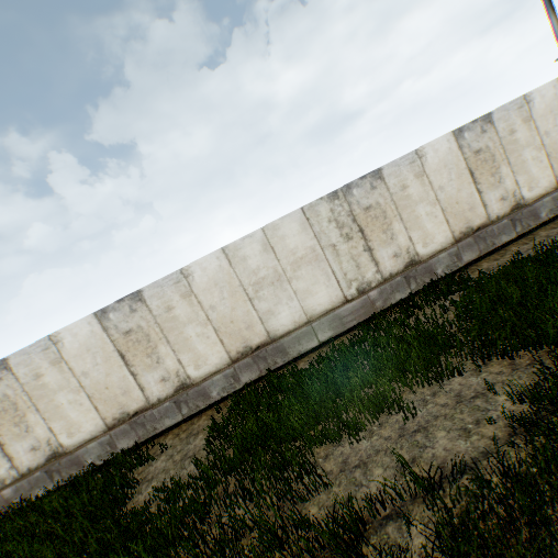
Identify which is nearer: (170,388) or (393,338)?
(393,338)

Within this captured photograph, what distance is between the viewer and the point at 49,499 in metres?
8.13

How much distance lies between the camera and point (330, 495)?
4636 mm

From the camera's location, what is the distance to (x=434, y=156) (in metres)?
10.1

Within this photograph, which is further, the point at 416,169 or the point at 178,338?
the point at 416,169

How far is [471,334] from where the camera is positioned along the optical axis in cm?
623

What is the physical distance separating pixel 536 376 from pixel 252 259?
262 inches

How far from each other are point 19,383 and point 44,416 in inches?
41.6

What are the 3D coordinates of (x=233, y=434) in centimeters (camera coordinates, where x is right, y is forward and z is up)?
(-94, 716, -321)

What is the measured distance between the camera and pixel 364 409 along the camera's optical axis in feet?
19.3

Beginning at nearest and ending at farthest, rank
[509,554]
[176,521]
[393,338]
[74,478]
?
[509,554]
[176,521]
[393,338]
[74,478]

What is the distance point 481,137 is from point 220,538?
11576 mm

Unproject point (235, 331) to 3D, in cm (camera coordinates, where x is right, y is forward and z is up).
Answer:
(-119, 957, -143)

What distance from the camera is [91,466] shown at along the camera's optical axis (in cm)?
902

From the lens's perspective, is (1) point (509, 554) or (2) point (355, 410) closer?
(1) point (509, 554)

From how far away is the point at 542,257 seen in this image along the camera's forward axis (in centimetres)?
811

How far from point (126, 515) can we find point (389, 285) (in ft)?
26.6

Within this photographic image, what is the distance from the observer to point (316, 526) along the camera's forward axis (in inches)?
168

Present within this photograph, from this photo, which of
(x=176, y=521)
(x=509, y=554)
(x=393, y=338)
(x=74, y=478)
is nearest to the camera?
(x=509, y=554)

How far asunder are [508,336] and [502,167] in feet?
22.8

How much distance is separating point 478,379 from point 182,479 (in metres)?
5.73

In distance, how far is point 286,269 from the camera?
381 inches

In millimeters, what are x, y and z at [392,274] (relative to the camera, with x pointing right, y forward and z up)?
(3271, 10119, 137)
